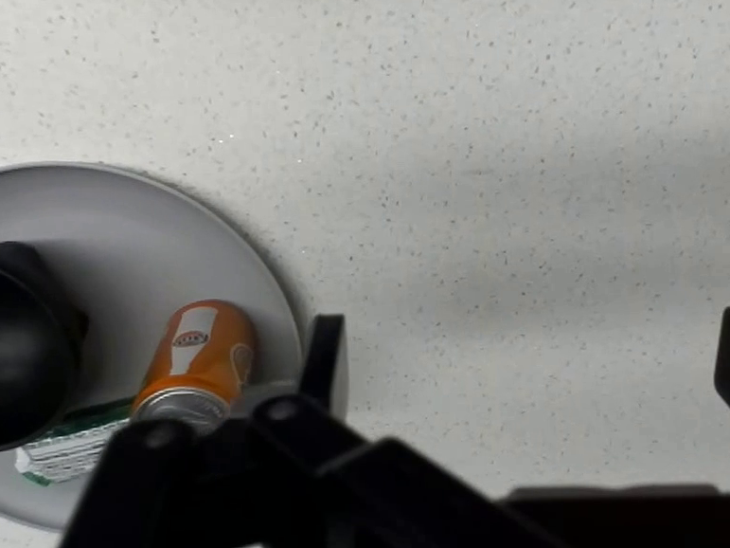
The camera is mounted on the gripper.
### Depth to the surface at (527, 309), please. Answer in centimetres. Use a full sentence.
The depth of the surface at (527, 309) is 45.8 centimetres.

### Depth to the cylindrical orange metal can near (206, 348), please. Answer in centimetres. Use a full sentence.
The depth of the cylindrical orange metal can near (206, 348) is 38.6 centimetres.

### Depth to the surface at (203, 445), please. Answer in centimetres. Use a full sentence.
The depth of the surface at (203, 445) is 11.5 centimetres.

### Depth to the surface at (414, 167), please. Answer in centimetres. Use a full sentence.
The depth of the surface at (414, 167) is 41.9 centimetres.

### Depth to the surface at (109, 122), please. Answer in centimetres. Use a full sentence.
The depth of the surface at (109, 122) is 40.4 centimetres.

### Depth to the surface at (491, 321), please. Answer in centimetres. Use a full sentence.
The depth of the surface at (491, 321) is 46.1 centimetres.

